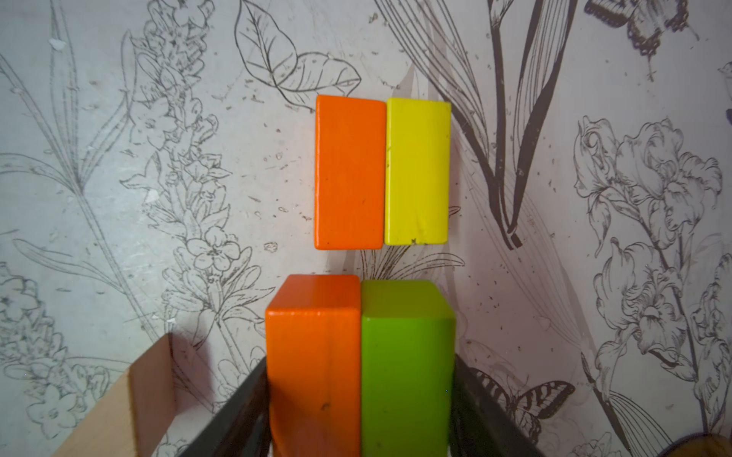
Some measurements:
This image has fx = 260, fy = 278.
The camera is separated from the orange brick located at x=348, y=172 by 4.2 inches.
Between the green brick located at x=408, y=368 and the yellow brick located at x=417, y=170, the one closer to the camera is the green brick.
From the viewpoint, the surface at x=600, y=339 is farther than the surface at x=256, y=49 by approximately 2.0 inches.
Along the camera's viewing axis, the surface at x=227, y=157 is 5.0 inches out.
The surface at x=655, y=329 and the surface at x=210, y=145 differ in depth, and the closer of them is the surface at x=210, y=145.
